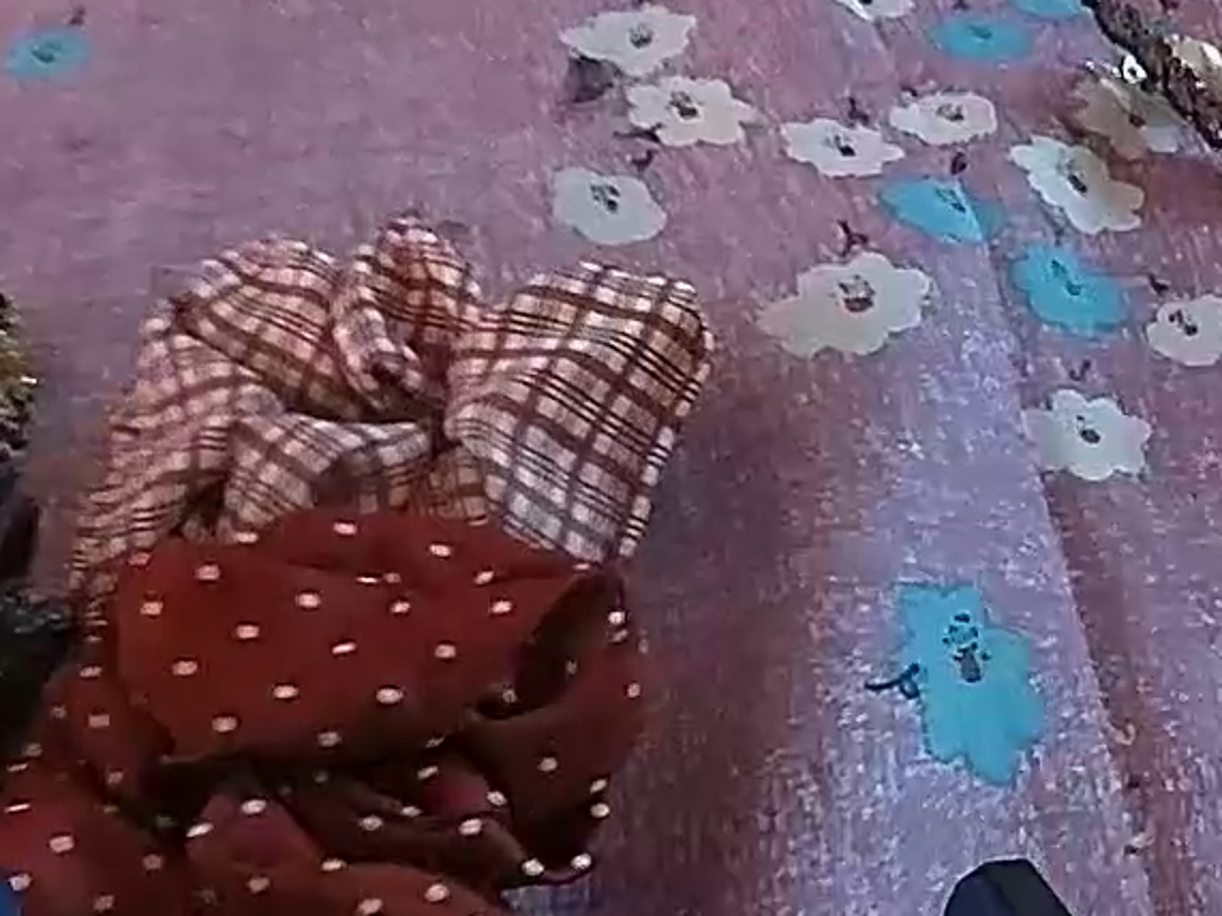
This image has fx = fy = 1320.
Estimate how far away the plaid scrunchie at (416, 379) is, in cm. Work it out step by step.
Real size ≈ 8.8 cm
Opposite edges: (108, 419), (706, 376)
Apparent size = √((706 − 108)² + (419 − 376)²) = 600 px
Depth = focal length × real size / apparent size = 1320 × 8.8 / 600 = 19.4 cm
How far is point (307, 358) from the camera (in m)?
0.186
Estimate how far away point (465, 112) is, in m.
0.252
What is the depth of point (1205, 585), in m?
0.176
